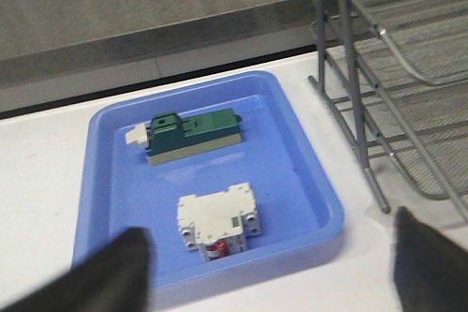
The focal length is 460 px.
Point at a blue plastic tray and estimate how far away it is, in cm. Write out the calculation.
Location: (126, 192)
Edges: (79, 209), (313, 154)
Span in pixels = sqrt((313 - 79)^2 + (209 - 154)^2) = 240 px
Physical span: about 25.9 cm
Depth = focal length * physical span / span in pixels = 460 * 25.9 / 240 = 49.6 cm
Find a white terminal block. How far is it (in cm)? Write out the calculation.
Location: (222, 217)
Edges: (180, 232), (258, 214)
Span in pixels = sqrt((258 - 180)^2 + (232 - 214)^2) = 80 px
Physical span: about 7.5 cm
Depth = focal length * physical span / span in pixels = 460 * 7.5 / 80 = 43.1 cm
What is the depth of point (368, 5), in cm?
48.1
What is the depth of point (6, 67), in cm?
66.8
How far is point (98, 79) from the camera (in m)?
0.71
